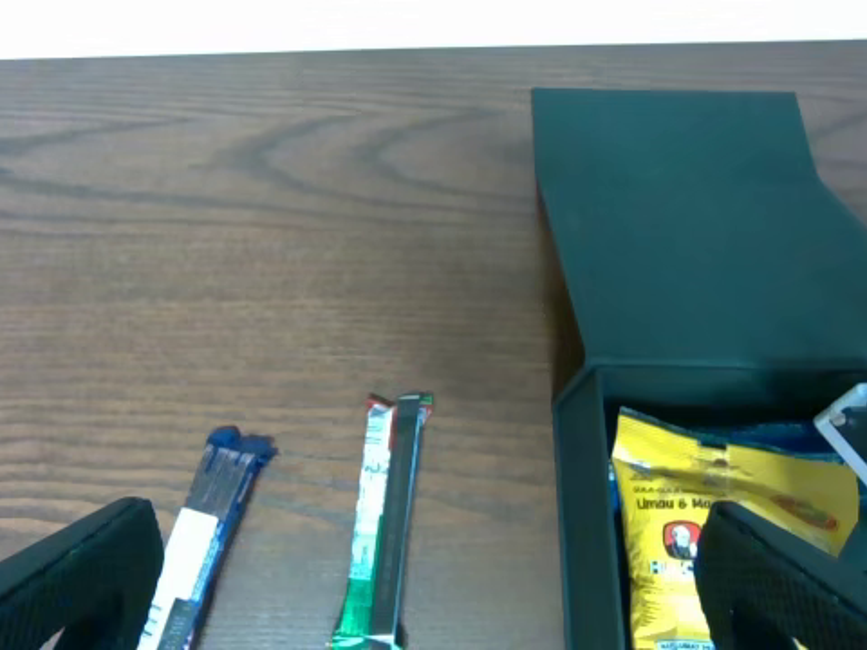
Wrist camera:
How close are the fingertips to the green stick packet seen at (387,526), distance-wise? Tell me briefly.
23 centimeters.
Is the fingertip distance to the blue stick packet seen at (206,526) shorter than 60 centimeters?
yes
